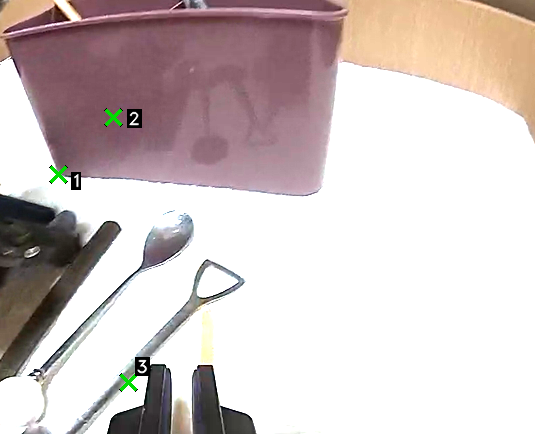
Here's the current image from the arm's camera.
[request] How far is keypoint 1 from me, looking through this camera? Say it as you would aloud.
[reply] twenty-five centimetres
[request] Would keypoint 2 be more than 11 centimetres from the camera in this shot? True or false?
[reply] true
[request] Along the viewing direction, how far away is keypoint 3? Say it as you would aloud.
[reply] fifteen centimetres
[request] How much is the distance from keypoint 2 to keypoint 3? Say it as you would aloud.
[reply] fourteen centimetres
